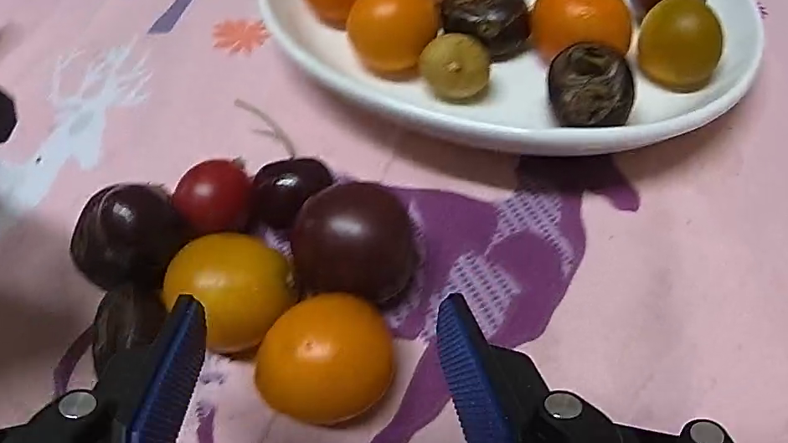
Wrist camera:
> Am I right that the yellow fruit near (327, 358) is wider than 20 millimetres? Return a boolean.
true
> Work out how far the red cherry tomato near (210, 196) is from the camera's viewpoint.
That's 17.4 centimetres.
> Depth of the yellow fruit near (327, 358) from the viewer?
Around 12.4 centimetres.
